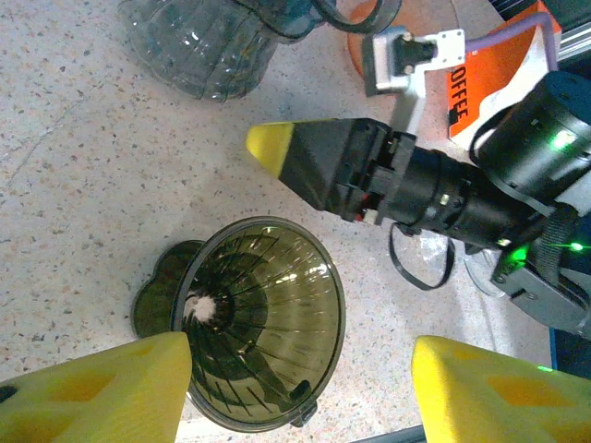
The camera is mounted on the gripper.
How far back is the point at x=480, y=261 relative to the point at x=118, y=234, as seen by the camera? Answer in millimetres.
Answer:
The point at x=480, y=261 is farther by 297 millimetres.
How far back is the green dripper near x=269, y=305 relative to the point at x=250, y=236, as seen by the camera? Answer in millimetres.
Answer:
The green dripper near x=269, y=305 is farther by 40 millimetres.
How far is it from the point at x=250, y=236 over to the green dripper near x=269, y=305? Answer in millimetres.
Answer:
The distance is about 61 millimetres.
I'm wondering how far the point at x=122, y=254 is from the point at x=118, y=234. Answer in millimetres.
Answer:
They're about 12 millimetres apart.
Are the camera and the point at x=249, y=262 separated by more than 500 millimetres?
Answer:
No.
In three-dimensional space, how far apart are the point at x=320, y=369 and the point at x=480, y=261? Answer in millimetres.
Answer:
My estimate is 401 millimetres.
